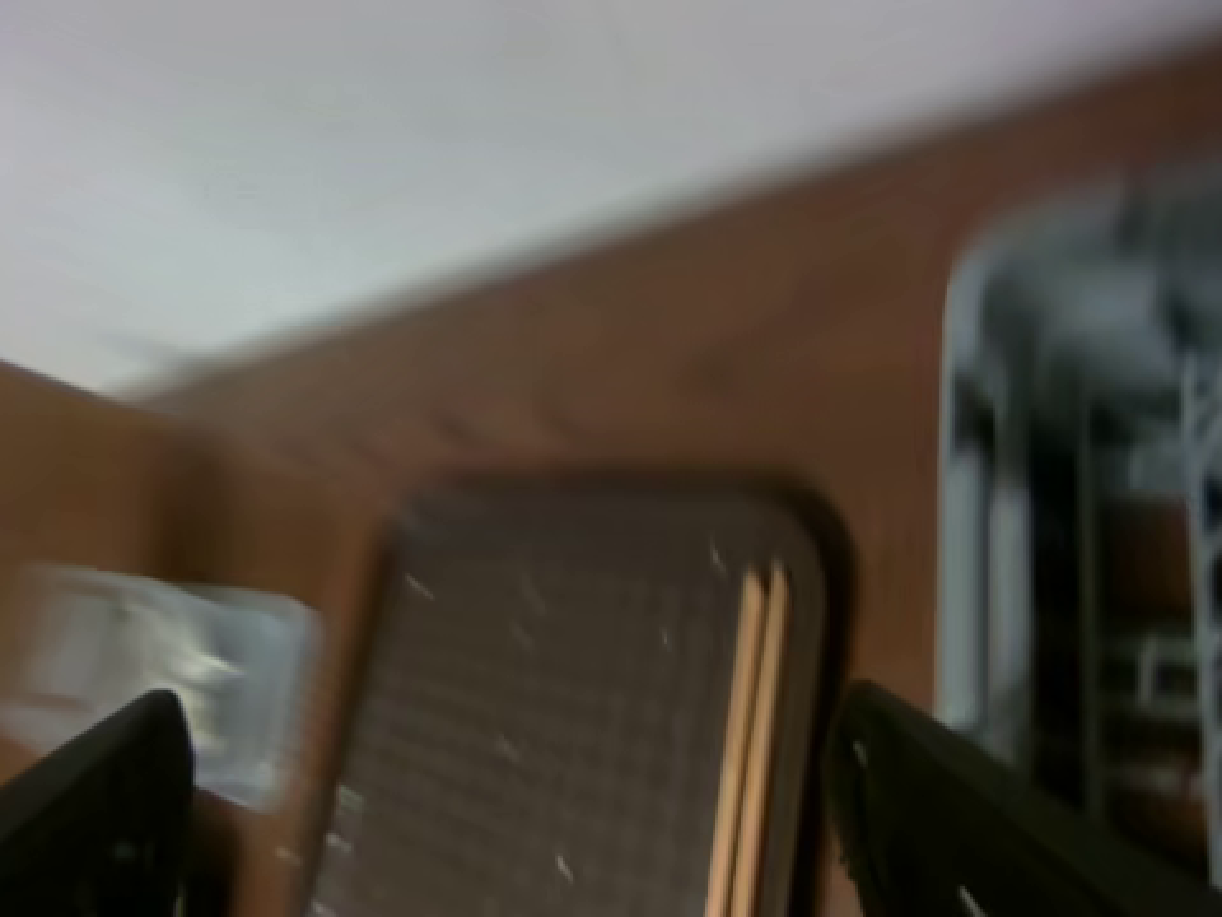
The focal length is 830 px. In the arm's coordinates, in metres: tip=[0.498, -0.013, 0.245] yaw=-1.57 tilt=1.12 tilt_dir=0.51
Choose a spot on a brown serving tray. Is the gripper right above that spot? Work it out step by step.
Brown serving tray: at (530, 767)
Spot straight below the gripper: (1081, 837)
Offset right in the image ≈ -0.227 m
Offset up in the image ≈ 0.038 m
Image right, in the arm's axes = (cos(yaw), sin(yaw)) = (cos(-1.57), sin(-1.57)) = (0.001, -1.000)
Image up, in the arm's axes = (-sin(yaw), cos(yaw)) = (1.000, 0.001)
Move = offset right * image right + offset up * image up = -0.227 * (0.001, -1.000) + 0.038 * (1.000, 0.001) = (0.038, 0.227) m
New position = tip + move = (0.498, -0.013) + (0.038, 0.227) = (0.536, 0.214) m
Distance to move = sqrt(0.038^2 + 0.227^2) = 0.230 m
Lined up (within 0.02 m)? 0.230 >= 0.02, so no
